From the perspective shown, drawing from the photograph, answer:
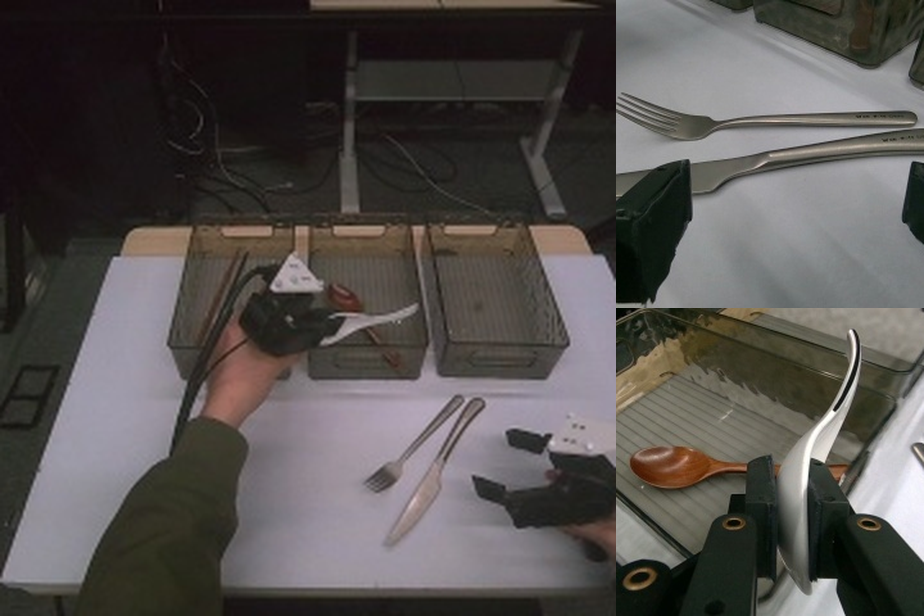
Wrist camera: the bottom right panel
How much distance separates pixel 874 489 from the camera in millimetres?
231

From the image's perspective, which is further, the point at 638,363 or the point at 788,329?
the point at 788,329

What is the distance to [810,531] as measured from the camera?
8.3cm

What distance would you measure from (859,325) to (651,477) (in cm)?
29.7

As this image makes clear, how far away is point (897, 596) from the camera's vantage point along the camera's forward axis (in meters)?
0.050

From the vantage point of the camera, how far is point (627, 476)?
241 millimetres

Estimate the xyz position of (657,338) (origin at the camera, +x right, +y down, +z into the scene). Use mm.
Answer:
(-122, -135, 298)

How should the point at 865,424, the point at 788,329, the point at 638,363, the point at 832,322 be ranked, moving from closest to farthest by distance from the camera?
the point at 865,424, the point at 638,363, the point at 832,322, the point at 788,329

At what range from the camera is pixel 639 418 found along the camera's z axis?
284mm

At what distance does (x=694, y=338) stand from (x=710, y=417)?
77 mm

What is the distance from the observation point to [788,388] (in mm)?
238

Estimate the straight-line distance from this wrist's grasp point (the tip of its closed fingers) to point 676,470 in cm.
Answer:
13.7

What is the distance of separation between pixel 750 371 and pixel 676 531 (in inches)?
5.95

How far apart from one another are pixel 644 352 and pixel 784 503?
28.0 centimetres

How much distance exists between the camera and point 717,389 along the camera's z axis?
0.297 metres

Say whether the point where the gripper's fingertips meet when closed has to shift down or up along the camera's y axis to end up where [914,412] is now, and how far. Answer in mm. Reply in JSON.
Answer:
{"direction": "up", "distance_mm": 57}

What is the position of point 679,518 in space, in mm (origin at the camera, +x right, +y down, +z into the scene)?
(-71, 45, 217)

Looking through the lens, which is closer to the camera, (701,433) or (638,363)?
(701,433)

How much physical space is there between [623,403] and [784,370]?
18.4 centimetres

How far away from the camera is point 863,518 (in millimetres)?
75

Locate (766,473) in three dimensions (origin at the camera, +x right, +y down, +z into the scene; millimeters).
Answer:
(-1, 4, 96)

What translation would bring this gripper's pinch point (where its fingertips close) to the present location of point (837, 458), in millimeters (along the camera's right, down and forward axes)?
(54, -10, 134)

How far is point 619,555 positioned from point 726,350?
0.190 m

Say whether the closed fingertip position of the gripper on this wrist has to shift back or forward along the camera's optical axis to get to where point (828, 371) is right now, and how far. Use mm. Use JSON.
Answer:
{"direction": "forward", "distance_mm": 108}

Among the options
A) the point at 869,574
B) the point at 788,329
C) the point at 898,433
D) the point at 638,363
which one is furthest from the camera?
the point at 788,329

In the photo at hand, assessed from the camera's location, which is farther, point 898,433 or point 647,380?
point 647,380

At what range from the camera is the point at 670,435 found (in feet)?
0.882
